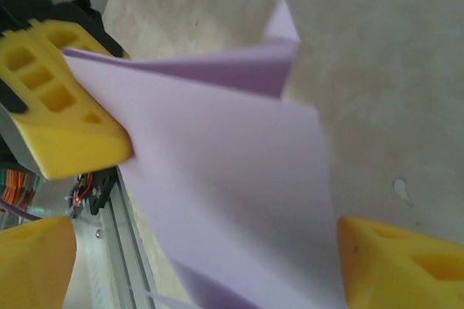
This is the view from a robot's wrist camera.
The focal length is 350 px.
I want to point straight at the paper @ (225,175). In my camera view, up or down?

Up

